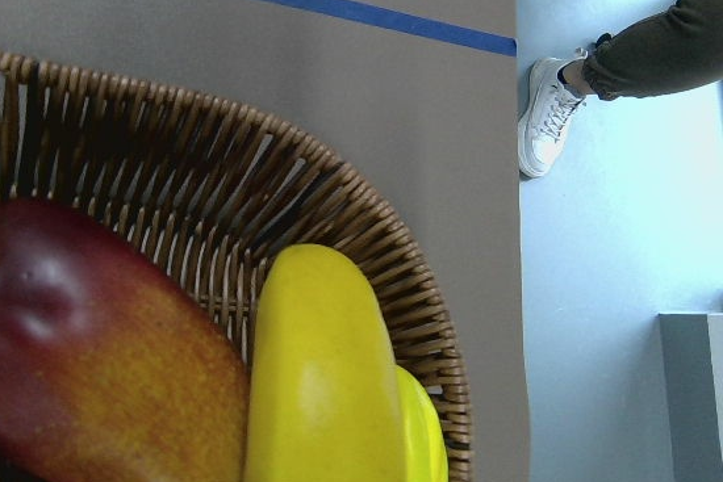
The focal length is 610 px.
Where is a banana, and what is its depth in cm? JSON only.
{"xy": [324, 426], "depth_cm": 13.9}
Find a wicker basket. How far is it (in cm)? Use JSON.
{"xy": [201, 177], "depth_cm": 22.5}
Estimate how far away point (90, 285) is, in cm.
16.4
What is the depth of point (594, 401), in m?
1.187
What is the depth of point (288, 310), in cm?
16.4
